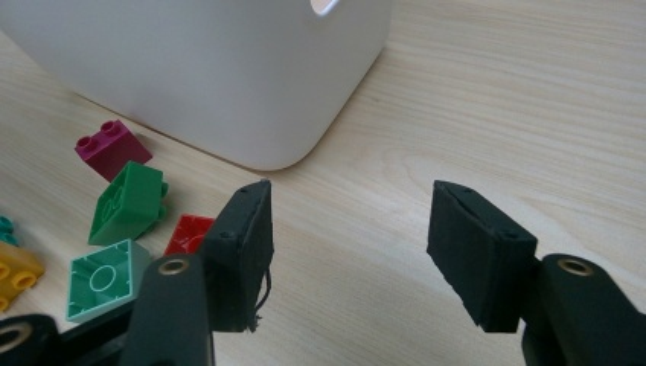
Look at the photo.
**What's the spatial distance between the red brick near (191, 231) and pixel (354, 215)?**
about 89 millimetres

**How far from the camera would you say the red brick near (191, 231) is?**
about 175 millimetres

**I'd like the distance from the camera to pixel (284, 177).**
about 210 millimetres

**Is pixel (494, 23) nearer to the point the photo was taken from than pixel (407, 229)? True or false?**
false

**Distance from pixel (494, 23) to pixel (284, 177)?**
about 217 millimetres

